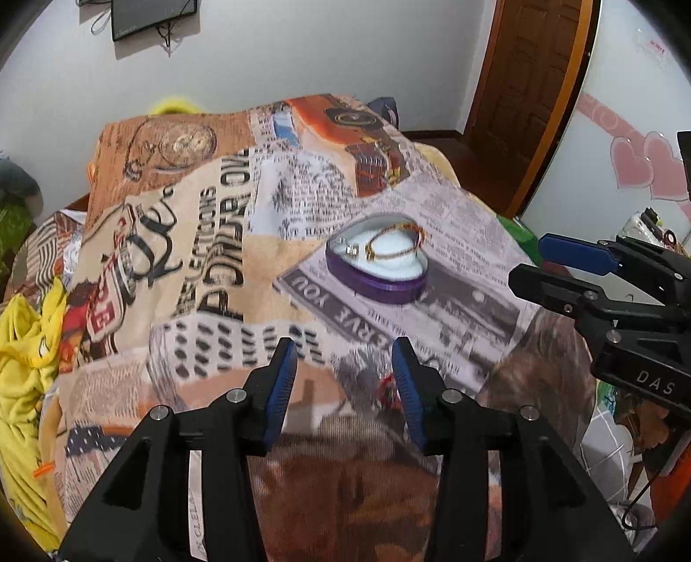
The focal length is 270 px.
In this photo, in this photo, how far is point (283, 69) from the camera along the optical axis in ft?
3.359

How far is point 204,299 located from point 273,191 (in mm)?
165

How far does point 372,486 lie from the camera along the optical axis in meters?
0.129

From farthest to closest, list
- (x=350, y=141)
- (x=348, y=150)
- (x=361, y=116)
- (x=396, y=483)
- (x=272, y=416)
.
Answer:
1. (x=361, y=116)
2. (x=350, y=141)
3. (x=348, y=150)
4. (x=396, y=483)
5. (x=272, y=416)

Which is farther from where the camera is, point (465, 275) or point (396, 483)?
point (465, 275)

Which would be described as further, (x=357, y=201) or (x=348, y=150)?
(x=348, y=150)

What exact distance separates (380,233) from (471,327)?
0.133 metres

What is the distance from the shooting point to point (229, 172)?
324 mm

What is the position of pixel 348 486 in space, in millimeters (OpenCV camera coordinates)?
(2, 126, 130)

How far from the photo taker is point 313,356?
0.199 m

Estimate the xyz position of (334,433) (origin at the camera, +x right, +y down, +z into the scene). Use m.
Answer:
(-0.007, 0.094, 0.147)

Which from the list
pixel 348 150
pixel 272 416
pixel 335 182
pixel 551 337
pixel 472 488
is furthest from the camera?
pixel 348 150

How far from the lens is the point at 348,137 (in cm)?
56.4

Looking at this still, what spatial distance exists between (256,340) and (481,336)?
0.644 feet

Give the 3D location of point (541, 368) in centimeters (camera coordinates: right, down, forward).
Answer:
(18.7, 8.5, 19.8)

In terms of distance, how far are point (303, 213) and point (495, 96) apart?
2.011m

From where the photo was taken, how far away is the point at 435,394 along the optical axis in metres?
0.079

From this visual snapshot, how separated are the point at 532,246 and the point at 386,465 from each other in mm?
354

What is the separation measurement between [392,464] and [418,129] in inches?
83.42

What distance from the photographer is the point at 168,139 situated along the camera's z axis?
16.40 inches

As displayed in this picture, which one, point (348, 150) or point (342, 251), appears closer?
point (342, 251)

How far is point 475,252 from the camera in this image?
0.976 feet

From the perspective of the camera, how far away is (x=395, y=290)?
23.4 centimetres
